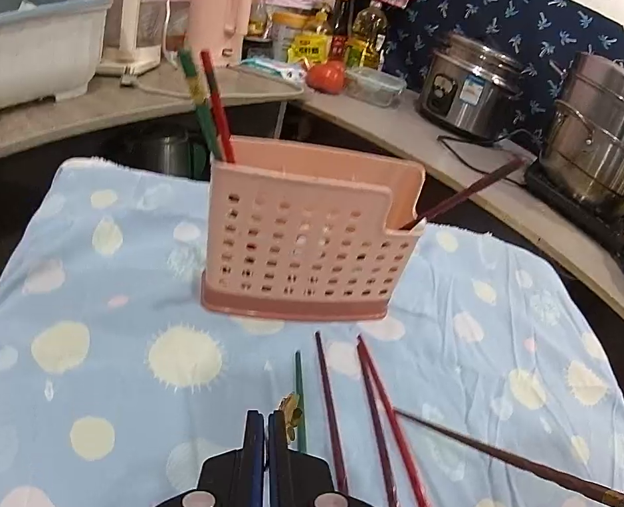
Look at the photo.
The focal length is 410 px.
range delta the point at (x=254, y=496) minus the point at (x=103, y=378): -19.7 centimetres
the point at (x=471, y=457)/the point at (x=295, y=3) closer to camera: The point at (x=471, y=457)
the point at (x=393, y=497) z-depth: 25.3 centimetres
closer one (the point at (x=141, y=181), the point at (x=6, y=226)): The point at (x=141, y=181)
